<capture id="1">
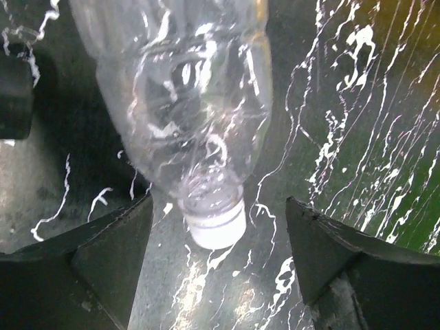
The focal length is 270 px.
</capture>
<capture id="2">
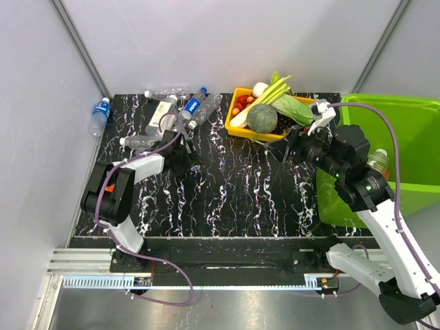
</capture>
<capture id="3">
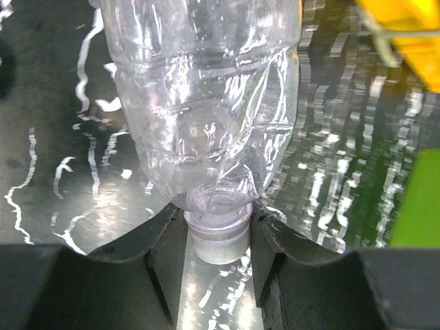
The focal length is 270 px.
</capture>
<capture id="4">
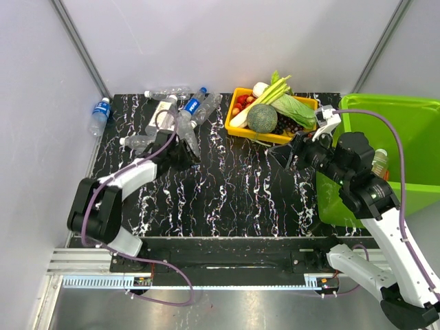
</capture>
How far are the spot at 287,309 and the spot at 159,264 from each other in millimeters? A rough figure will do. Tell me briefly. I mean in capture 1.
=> About 168mm apart.
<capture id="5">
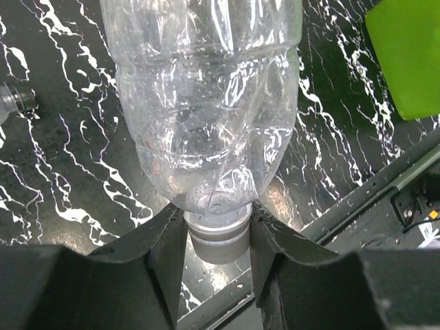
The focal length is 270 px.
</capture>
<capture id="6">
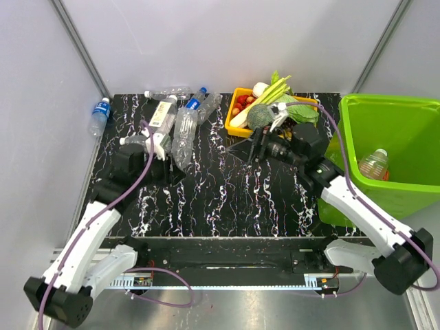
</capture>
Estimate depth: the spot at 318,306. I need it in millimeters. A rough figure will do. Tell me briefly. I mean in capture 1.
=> Roughly 98mm.
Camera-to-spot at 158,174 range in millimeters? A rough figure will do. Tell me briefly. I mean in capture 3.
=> About 104mm.
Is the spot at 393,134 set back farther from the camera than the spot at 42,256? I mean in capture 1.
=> Yes.
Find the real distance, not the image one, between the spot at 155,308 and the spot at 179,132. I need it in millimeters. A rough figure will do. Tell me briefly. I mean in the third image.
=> About 55mm, straight-line.
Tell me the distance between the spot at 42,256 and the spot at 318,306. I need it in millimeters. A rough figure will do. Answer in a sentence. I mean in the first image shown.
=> The distance is about 91mm.
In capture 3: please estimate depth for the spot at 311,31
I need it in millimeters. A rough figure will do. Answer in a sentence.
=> It's 250mm away.
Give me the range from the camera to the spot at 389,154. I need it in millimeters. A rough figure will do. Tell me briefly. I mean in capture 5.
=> Maybe 498mm.
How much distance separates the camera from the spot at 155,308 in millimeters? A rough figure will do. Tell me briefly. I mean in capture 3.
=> Roughly 74mm.
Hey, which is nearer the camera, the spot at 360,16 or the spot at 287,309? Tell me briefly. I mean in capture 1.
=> The spot at 360,16, it seems.
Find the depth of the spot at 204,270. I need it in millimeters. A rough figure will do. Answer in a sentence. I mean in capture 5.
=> Its depth is about 349mm.
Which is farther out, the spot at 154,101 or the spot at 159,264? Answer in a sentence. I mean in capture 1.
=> The spot at 159,264 is the more distant one.
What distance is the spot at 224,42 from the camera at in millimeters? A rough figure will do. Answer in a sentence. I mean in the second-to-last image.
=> The camera is 75mm from the spot at 224,42.
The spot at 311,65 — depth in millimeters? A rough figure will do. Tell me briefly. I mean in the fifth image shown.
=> 452mm from the camera.
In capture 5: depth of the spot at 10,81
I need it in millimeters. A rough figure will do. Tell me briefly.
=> Estimated at 294mm.
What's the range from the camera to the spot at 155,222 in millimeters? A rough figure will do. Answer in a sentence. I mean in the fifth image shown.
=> The camera is 103mm from the spot at 155,222.
